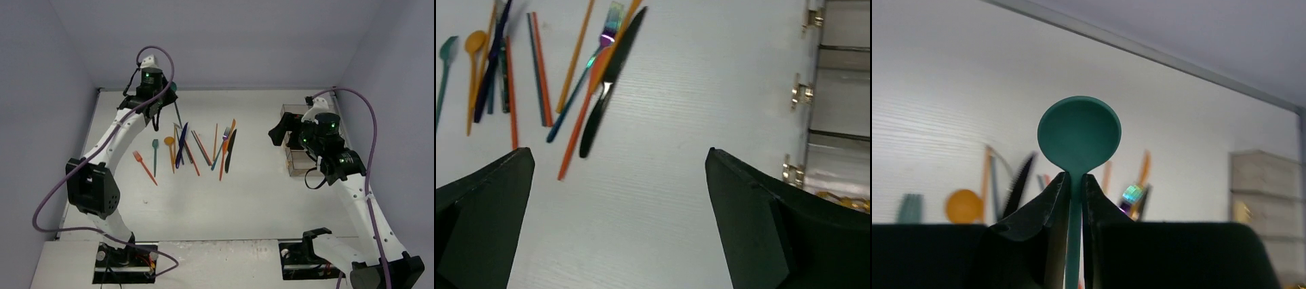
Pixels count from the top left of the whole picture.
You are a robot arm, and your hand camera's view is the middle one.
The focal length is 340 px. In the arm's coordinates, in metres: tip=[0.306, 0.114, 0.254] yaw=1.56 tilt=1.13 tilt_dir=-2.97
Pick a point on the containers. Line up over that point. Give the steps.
Containers: pixel (861, 57)
Going straight down, the gripper lands at: (701, 176)
Offset right in the picture ≈ 0.161 m
Offset up in the picture ≈ 0.108 m
Picture right, in the arm's axes = (cos(yaw), sin(yaw)) = (cos(1.56), sin(1.56)) = (0.011, 1.000)
Picture up, in the arm's axes = (-sin(yaw), cos(yaw)) = (-1.000, 0.011)
Move = offset right × picture right + offset up × picture up = 0.161 × (0.011, 1.000) + 0.108 × (-1.000, 0.011) = (-0.106, 0.162) m
Goal = tip + move = (0.306, 0.114) + (-0.106, 0.162) = (0.200, 0.276) m
Length of the move = √((-0.106)² + 0.162²) = 0.194 m
Lined up to begin with (within 0.02 m)? 0.194 ≥ 0.02, so no
